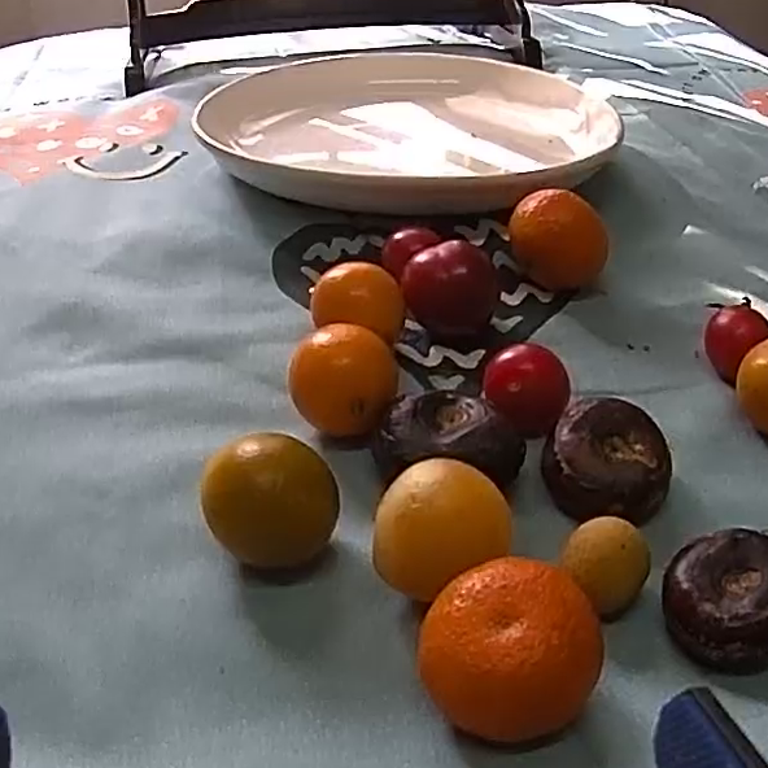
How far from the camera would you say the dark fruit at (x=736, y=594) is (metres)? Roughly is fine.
0.19 metres
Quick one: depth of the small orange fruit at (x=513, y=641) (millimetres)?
173 millimetres
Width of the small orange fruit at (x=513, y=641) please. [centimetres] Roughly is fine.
4 centimetres
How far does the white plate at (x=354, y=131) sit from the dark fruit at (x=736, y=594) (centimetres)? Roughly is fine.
39 centimetres
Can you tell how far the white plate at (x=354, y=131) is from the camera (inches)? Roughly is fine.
19 inches
